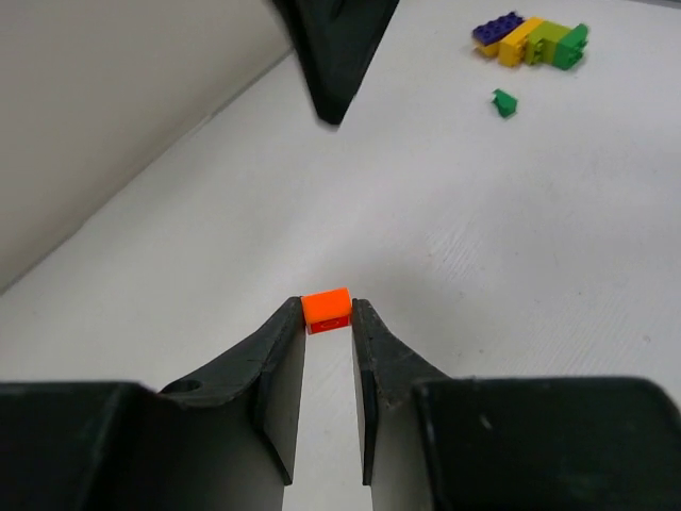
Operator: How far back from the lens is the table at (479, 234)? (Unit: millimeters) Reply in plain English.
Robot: The depth is 418 millimetres.
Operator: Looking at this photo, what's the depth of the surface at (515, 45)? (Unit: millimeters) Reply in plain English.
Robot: 514 millimetres.
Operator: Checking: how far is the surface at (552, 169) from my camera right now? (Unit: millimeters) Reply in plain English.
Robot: Close to 442 millimetres.
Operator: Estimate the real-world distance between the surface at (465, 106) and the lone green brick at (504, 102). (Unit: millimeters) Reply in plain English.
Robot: ~49 millimetres
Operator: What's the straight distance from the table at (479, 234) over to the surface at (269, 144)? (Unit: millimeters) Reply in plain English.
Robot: About 297 millimetres.
